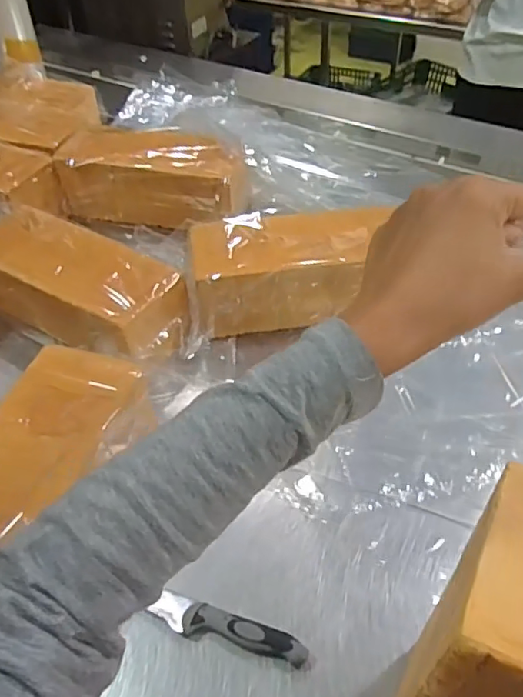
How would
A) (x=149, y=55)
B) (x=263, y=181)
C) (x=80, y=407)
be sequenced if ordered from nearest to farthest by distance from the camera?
(x=80, y=407) < (x=263, y=181) < (x=149, y=55)

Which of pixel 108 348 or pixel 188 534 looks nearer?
pixel 188 534

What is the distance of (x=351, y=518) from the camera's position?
684 mm

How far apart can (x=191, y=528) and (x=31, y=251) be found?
713 mm

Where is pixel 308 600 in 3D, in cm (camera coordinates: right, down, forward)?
(5.4, 28.6, 61.8)

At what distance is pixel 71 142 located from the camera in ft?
3.680

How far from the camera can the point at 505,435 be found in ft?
2.434

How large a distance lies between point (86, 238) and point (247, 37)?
1.419 meters

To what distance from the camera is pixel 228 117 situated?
1310 mm

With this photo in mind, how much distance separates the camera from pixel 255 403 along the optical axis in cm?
25.1

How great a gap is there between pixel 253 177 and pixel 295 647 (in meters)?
0.874

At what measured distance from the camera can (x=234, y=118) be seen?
1302 mm

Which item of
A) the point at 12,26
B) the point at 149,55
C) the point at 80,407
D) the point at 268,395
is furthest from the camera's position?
the point at 149,55

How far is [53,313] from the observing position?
2.734 ft

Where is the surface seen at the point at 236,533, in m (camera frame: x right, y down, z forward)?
(-0.030, 0.224, 0.664)

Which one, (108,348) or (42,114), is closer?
(108,348)

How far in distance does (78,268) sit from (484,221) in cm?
71.1

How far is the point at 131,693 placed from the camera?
0.556 meters

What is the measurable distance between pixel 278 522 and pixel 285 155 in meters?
0.797

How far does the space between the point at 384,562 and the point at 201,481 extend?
0.468 metres

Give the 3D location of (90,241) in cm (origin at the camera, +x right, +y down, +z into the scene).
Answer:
(-25.9, -16.2, 86.0)

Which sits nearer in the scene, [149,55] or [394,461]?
[394,461]

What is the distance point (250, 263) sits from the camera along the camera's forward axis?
835 millimetres
